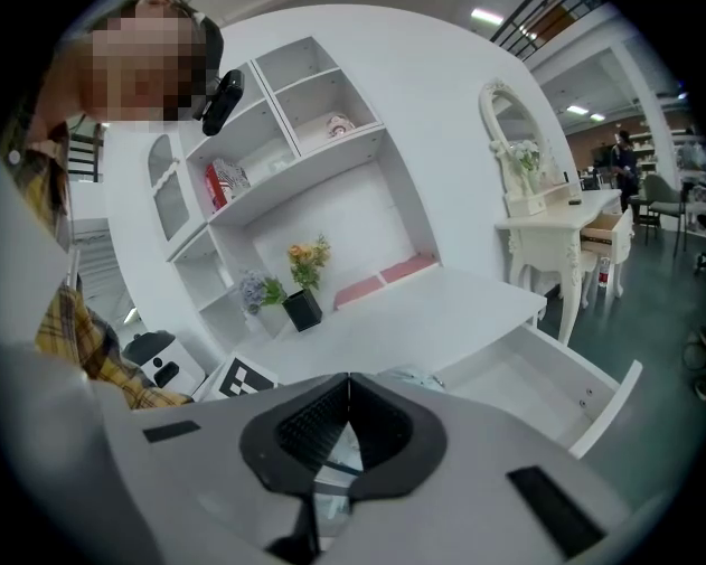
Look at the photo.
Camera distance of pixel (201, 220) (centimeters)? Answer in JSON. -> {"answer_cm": 45.5}
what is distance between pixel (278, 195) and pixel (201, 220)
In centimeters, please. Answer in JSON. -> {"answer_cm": 29.8}
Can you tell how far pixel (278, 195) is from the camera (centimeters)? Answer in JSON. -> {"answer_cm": 59.2}
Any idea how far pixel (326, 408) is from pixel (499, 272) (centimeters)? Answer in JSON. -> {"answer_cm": 113.0}
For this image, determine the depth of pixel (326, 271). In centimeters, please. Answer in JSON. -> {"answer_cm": 77.5}
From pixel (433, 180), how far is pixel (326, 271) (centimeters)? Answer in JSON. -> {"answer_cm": 66.0}
